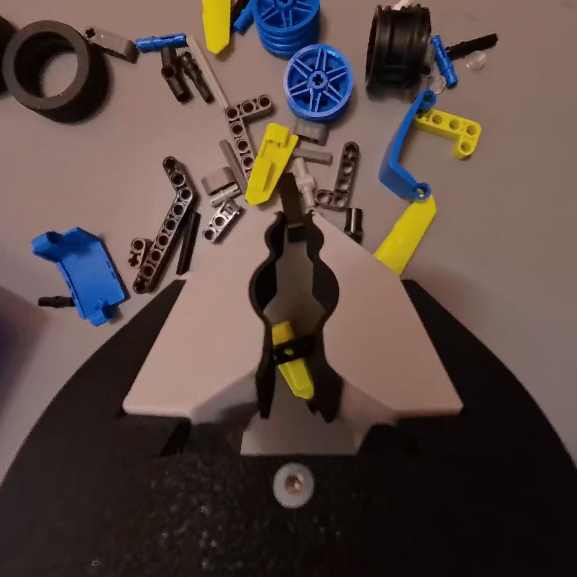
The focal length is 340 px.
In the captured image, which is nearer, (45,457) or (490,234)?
(45,457)

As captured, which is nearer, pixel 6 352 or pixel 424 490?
pixel 424 490

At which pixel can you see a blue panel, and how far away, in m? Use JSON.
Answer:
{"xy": [85, 274], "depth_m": 0.168}

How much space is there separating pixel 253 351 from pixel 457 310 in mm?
120

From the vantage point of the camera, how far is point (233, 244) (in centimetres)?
11.3

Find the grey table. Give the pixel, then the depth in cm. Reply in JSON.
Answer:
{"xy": [548, 241], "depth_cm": 15.3}

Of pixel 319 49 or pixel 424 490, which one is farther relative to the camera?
pixel 319 49

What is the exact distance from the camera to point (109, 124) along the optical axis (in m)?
0.163

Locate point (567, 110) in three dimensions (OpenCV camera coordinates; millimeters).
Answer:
(131, -84, 146)

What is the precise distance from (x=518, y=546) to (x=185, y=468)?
0.047 metres

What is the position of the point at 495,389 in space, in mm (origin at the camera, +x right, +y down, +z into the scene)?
(42, 19, 70)

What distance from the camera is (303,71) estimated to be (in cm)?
13.9

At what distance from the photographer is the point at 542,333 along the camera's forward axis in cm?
15.8

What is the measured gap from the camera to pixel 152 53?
0.517 ft

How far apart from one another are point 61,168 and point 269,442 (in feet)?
0.557

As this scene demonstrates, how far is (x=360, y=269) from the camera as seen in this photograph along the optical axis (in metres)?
0.101

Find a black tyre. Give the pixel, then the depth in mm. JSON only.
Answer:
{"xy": [397, 47], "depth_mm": 125}

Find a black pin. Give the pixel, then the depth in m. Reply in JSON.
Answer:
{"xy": [293, 360], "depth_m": 0.157}

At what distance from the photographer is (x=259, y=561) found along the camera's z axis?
4.7 centimetres

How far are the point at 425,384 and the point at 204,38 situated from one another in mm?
180

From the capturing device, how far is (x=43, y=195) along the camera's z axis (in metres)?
0.169
